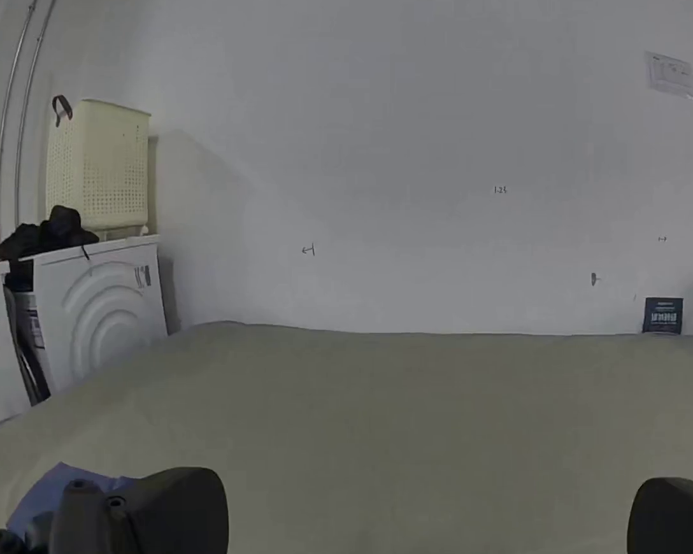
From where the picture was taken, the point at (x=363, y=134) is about 114.2cm away.
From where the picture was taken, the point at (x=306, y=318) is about 128.2cm away.
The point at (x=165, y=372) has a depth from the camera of 86.2cm.
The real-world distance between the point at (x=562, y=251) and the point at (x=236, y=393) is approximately 103.2cm.
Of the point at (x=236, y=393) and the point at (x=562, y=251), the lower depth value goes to the point at (x=236, y=393).
